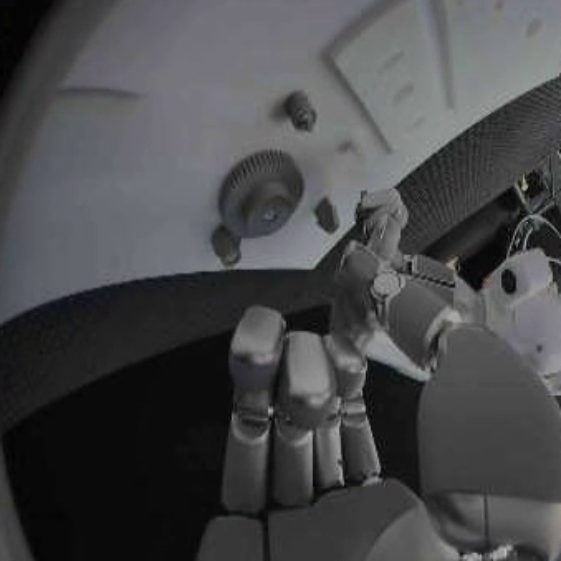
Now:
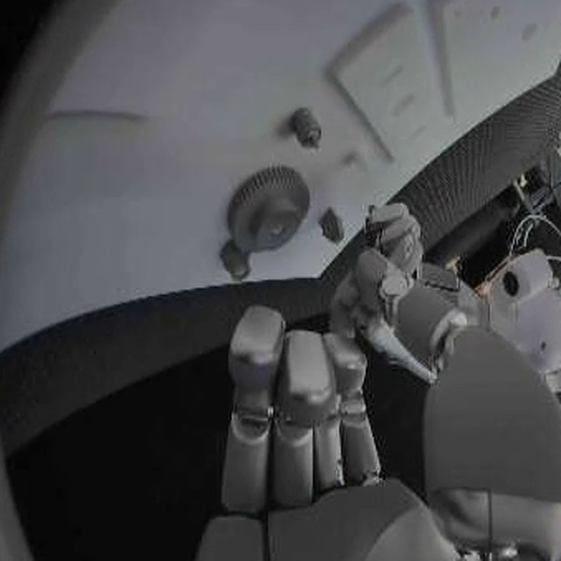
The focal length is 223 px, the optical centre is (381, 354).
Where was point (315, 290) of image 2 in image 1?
[309, 282]
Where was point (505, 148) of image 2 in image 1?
[507, 147]
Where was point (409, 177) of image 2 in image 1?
[408, 170]
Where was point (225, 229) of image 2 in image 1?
[216, 212]
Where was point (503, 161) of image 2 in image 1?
[504, 161]
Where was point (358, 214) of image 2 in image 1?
[353, 203]
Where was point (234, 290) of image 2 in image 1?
[225, 277]
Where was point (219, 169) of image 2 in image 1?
[210, 151]
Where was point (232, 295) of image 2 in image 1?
[224, 282]
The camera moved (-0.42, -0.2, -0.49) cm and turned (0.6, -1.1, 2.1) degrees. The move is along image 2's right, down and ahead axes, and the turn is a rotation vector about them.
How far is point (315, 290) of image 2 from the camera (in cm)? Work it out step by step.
In image 1: (309, 282)
Lens distortion: too large to triangulate
Depth by eye ≈ 35.1 cm
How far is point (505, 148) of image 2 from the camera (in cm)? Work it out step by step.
In image 1: (507, 147)
Lens distortion: too large to triangulate
Depth by eye ≈ 27.0 cm
